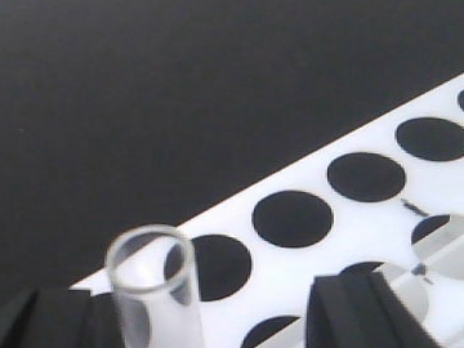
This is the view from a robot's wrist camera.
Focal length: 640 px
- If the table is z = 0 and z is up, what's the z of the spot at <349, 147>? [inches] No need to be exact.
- Its height is 4 inches.
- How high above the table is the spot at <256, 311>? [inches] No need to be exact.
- It's 4 inches up.
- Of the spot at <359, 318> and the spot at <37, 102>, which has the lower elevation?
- It's the spot at <37, 102>.
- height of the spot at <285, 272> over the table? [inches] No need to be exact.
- It's 4 inches up.
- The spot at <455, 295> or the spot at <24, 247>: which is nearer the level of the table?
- It's the spot at <24, 247>.
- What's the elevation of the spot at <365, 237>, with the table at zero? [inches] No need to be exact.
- It's 4 inches up.
